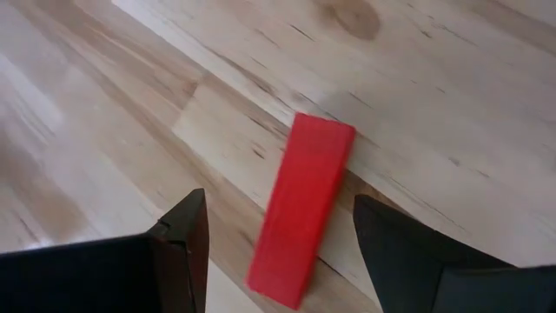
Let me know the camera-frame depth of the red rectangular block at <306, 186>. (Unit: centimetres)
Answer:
about 13.0 centimeters
